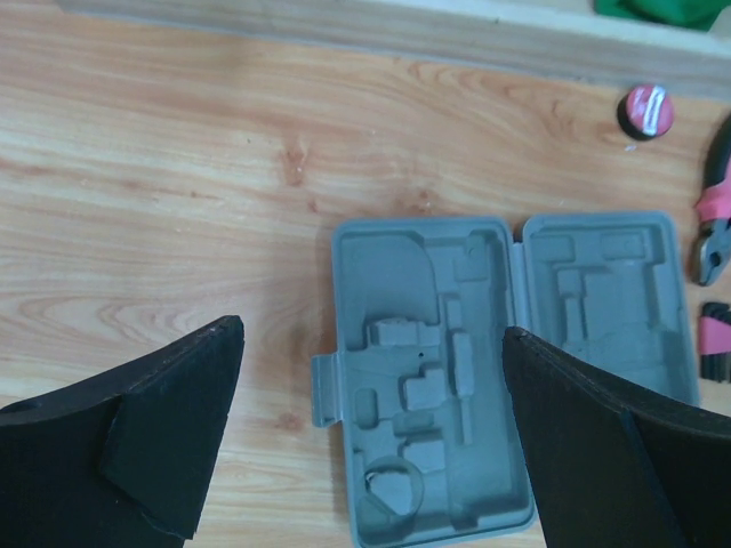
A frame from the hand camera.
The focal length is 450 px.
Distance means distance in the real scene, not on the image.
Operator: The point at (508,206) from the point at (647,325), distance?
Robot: They're about 0.137 metres apart.
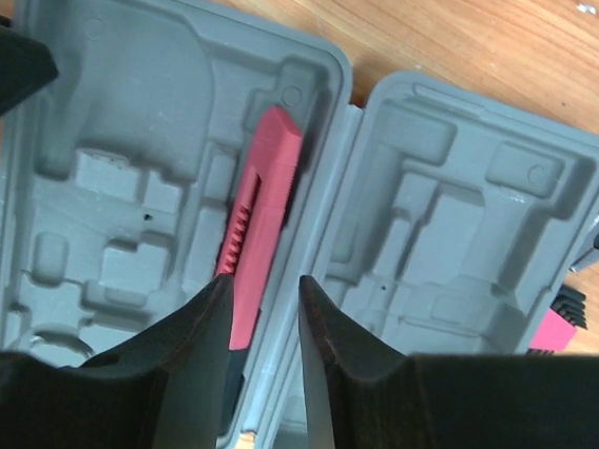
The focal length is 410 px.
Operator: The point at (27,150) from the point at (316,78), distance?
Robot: They're about 0.120 metres apart.
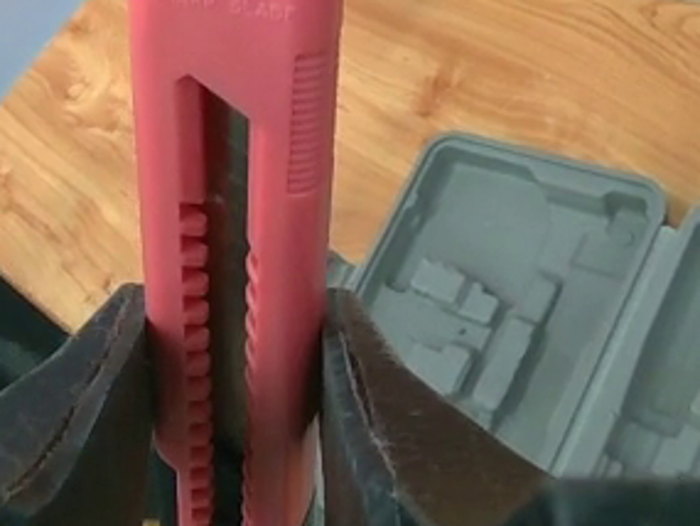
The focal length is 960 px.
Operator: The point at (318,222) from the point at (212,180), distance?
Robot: They're about 0.014 metres apart.
